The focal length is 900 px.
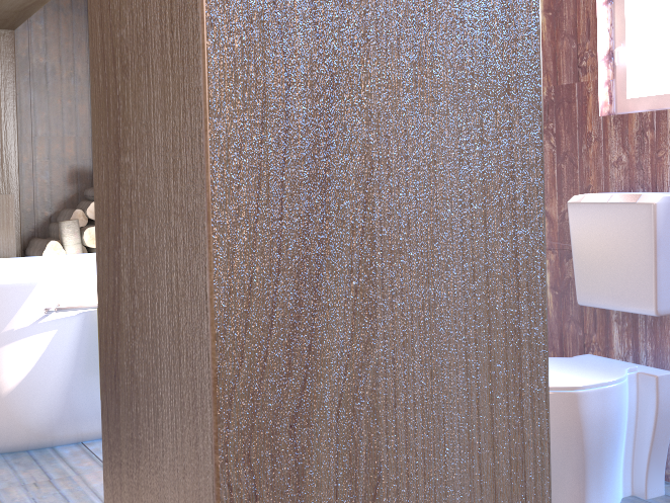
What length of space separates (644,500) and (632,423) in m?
0.23

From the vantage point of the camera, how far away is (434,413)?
1.97ft

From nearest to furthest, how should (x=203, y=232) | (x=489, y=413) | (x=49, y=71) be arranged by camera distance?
(x=203, y=232) → (x=489, y=413) → (x=49, y=71)

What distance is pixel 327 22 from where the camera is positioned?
54 cm

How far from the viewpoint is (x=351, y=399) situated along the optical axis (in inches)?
22.3

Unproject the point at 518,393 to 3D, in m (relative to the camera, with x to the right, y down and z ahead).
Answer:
(0.13, 0.10, 0.63)

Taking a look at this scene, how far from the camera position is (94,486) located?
117 inches

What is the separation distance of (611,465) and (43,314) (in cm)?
194

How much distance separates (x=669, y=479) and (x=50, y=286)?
215 cm

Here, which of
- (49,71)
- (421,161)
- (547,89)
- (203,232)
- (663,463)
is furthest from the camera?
(49,71)

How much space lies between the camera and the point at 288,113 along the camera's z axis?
53 cm

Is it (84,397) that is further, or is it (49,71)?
(49,71)

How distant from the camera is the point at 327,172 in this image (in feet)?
1.80

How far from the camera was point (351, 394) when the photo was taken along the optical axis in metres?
0.57

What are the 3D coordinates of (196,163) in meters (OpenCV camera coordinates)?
(-0.08, -0.05, 0.52)

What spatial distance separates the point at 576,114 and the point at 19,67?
388 centimetres

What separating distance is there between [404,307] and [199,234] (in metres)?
0.14

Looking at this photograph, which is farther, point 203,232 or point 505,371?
point 505,371

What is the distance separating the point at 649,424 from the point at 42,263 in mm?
2812

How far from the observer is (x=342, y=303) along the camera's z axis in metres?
0.56

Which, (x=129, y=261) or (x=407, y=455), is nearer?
(x=407, y=455)

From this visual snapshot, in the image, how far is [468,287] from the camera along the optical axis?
608 mm

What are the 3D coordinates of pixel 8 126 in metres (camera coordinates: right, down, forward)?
(-2.04, -0.79, 5.54)
